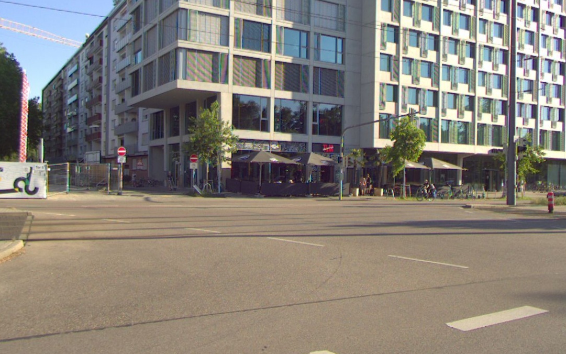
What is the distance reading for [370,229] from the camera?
12.6 m

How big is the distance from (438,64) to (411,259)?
5010cm

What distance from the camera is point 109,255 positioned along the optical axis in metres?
7.98

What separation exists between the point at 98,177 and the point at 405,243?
32.3 metres

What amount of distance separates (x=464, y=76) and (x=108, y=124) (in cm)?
5130

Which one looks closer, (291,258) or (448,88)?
(291,258)

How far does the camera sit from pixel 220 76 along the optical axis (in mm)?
43568

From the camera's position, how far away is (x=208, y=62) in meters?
43.1

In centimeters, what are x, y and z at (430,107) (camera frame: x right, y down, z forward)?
(1525, -698, 5462)

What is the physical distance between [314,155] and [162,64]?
15.2 metres

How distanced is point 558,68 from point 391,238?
220 feet

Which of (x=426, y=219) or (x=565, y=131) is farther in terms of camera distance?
(x=565, y=131)

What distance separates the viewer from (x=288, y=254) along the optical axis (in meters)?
8.42

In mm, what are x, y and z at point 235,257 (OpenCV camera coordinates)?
(-747, 1208, 7985)

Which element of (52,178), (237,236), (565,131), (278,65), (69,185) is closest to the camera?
(237,236)

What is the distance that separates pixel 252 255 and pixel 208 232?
283 centimetres

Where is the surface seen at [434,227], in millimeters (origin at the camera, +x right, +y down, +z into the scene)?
(3835, 1231, 13375)

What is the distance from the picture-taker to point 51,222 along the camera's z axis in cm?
1222

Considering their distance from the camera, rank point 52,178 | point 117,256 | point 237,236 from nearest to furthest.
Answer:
point 117,256 → point 237,236 → point 52,178

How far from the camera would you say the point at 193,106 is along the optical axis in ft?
156

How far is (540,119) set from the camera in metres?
65.3

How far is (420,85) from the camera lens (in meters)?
53.8

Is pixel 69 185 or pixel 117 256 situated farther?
pixel 69 185
